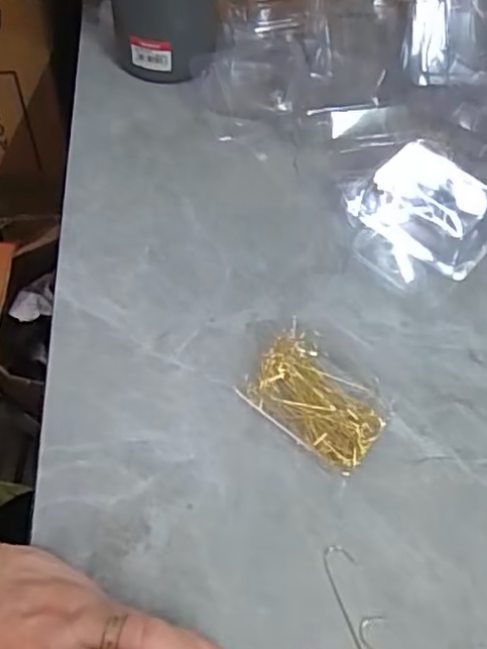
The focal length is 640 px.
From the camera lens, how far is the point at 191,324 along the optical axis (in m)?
0.381

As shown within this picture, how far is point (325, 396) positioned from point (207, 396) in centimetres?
6.3

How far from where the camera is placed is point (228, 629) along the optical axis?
0.301 metres

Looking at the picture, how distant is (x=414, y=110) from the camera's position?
0.488 meters

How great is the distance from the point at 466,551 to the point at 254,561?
3.95 inches

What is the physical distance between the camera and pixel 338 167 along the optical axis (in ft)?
1.475

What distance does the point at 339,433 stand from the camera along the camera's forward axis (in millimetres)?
341

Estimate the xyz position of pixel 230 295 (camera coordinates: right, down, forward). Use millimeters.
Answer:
(-8, -20, 393)

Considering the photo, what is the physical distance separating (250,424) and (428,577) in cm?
10.7

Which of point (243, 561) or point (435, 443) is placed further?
point (435, 443)

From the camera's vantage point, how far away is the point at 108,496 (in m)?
0.329

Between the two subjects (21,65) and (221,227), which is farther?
(21,65)

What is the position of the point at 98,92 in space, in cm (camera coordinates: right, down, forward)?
(-11.6, -18.6, 49.1)

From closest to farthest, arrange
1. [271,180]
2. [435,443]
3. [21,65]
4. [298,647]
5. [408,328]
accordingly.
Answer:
[298,647] < [435,443] < [408,328] < [271,180] < [21,65]

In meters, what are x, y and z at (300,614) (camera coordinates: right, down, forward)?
(0.025, 0.123, 0.307)

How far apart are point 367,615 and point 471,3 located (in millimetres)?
435

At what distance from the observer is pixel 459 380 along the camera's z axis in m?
0.371

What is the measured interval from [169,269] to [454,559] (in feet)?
0.707

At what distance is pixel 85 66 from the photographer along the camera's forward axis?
51.1cm

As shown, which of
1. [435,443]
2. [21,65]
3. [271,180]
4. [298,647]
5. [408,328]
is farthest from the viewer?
[21,65]

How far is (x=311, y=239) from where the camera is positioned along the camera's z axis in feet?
1.386

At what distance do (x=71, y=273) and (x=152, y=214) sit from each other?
6.7cm

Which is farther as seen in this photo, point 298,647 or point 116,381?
point 116,381
